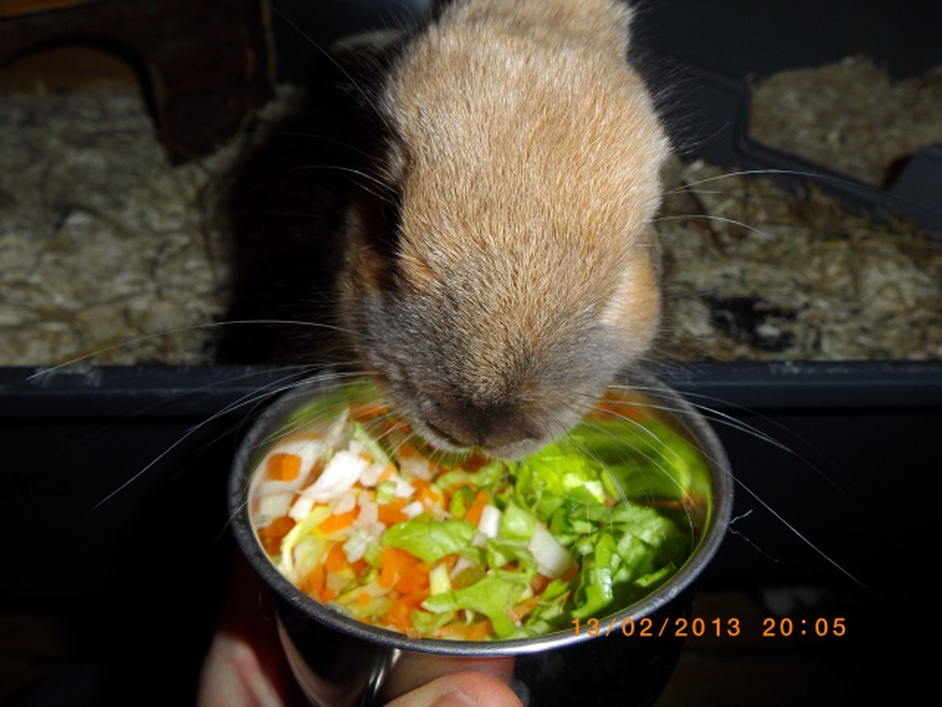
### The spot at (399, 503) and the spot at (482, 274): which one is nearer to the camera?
the spot at (482, 274)

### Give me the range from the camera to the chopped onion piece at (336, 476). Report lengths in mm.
roughly 343 mm

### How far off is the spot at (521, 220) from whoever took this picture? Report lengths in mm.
roughly 305 mm

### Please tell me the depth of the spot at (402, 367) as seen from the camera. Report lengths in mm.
roughly 322 mm

